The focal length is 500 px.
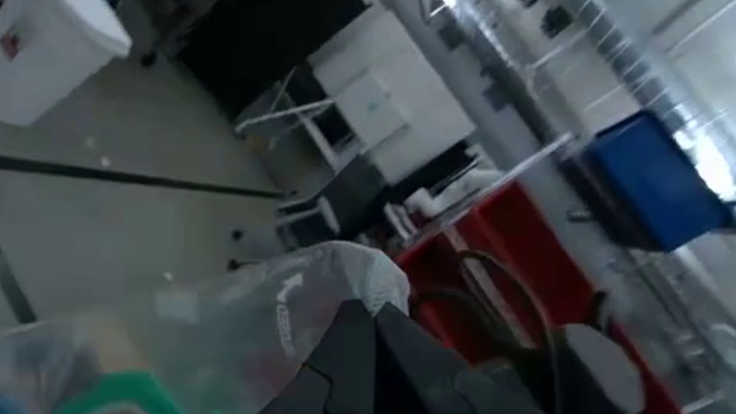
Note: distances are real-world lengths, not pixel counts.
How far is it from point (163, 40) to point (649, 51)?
359.4cm

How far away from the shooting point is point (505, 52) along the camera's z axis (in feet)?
15.133

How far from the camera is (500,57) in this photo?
478.0 centimetres

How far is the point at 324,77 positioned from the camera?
531.2 cm

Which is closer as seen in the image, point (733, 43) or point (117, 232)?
point (117, 232)

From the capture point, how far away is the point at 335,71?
529.8cm

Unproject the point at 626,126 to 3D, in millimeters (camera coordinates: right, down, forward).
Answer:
(816, -253, 1667)

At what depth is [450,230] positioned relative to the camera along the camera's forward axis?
1.851 m

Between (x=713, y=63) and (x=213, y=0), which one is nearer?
(x=713, y=63)

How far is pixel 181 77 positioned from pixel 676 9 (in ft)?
12.840

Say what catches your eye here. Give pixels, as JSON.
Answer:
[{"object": "teal roll", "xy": [121, 407]}]

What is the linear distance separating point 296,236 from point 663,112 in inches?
102.14

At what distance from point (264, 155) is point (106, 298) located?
357.8 cm

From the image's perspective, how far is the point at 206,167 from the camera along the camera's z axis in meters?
3.756

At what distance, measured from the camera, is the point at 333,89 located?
5.301m

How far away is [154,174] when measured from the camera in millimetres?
2939

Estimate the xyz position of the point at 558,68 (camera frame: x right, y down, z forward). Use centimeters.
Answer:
(158.8, -115.8, 438.6)

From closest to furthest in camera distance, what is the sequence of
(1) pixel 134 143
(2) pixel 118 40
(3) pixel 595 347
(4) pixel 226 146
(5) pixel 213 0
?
(3) pixel 595 347 → (2) pixel 118 40 → (1) pixel 134 143 → (5) pixel 213 0 → (4) pixel 226 146
